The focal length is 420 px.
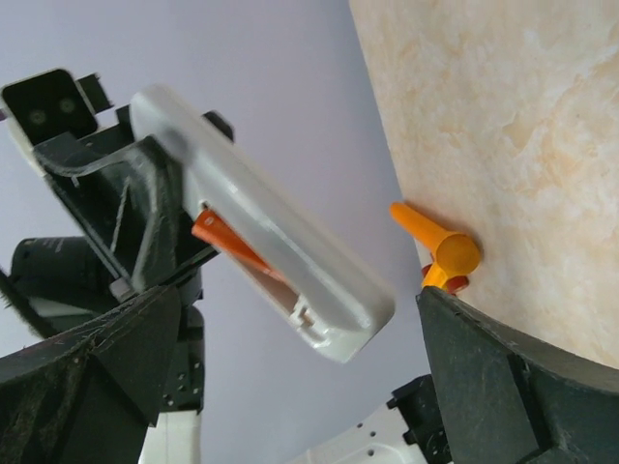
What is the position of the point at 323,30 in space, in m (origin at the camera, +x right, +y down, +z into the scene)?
(0.024, -0.344, 0.712)

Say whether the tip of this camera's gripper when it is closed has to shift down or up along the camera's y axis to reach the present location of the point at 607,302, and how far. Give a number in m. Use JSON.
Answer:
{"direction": "down", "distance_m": 0.033}

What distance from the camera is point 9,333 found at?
0.683 metres

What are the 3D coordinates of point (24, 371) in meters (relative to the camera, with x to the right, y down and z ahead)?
(-0.050, 0.025, 0.072)

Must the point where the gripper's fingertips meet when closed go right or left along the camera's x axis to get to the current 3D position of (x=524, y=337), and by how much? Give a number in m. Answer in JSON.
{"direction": "right", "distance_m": 0.054}

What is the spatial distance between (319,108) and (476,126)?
35.2 centimetres

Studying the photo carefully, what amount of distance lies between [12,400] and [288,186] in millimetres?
672

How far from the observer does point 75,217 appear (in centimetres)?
22.0

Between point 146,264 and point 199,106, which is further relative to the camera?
point 199,106

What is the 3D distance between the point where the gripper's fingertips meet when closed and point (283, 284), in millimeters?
9

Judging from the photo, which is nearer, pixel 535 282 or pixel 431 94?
pixel 535 282

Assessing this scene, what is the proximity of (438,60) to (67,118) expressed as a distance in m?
0.371

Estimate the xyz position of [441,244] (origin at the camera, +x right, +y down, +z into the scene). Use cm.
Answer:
(15.7, 1.4, 49.8)

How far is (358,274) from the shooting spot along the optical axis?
135 mm

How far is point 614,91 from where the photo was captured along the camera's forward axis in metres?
0.263

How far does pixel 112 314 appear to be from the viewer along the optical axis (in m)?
0.109

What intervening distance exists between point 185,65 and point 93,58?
0.145 metres

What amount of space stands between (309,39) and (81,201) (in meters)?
0.600

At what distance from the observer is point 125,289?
20.7 cm

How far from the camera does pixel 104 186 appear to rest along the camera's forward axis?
0.204 metres

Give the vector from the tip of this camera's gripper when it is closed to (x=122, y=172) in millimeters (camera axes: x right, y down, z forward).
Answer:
(-74, -46, 25)

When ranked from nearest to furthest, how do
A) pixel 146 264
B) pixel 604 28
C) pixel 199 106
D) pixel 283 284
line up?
pixel 283 284, pixel 146 264, pixel 604 28, pixel 199 106

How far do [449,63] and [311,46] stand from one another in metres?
0.342

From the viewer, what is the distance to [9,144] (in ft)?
2.158

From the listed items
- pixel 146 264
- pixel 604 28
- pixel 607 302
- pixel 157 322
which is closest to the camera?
pixel 157 322

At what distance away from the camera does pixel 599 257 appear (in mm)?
318

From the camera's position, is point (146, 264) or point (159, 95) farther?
point (146, 264)
